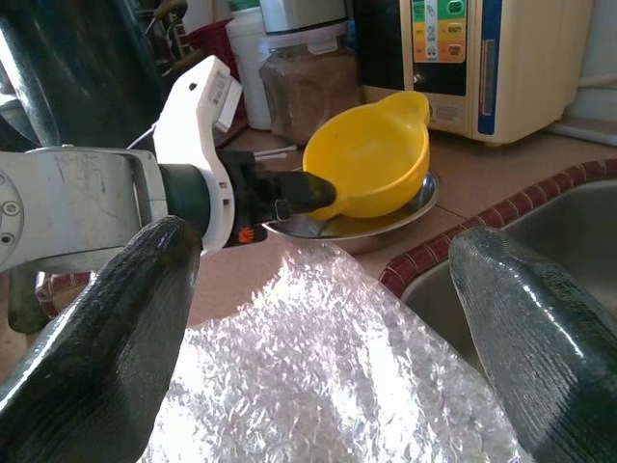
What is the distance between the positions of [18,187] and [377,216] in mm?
231

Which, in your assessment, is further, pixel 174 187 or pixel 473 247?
pixel 174 187

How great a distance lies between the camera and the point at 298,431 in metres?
0.17

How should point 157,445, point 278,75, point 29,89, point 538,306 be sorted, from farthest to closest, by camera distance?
point 278,75 → point 29,89 → point 157,445 → point 538,306

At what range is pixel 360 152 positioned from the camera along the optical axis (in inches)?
13.19

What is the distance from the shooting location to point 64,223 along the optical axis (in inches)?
6.33

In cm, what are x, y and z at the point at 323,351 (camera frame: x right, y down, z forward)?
(0.9, 6.5, 20.0)

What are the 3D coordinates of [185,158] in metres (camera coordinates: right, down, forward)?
(-0.067, -0.038, 0.215)

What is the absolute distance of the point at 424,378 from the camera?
0.17m

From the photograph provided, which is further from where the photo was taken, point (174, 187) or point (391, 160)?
point (391, 160)

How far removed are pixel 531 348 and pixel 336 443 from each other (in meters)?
0.12

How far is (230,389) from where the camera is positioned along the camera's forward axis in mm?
197

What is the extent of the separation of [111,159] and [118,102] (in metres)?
0.28

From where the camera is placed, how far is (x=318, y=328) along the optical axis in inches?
8.41

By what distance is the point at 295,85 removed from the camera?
486 mm

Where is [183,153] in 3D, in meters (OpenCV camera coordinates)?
(-0.069, -0.041, 0.217)

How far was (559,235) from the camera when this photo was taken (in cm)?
36.8

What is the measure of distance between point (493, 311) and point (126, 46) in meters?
0.45

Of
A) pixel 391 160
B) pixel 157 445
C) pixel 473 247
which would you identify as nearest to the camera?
pixel 473 247

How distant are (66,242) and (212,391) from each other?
0.10 meters

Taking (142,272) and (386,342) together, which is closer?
(142,272)

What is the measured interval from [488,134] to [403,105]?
134mm

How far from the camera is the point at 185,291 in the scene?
0.09 m
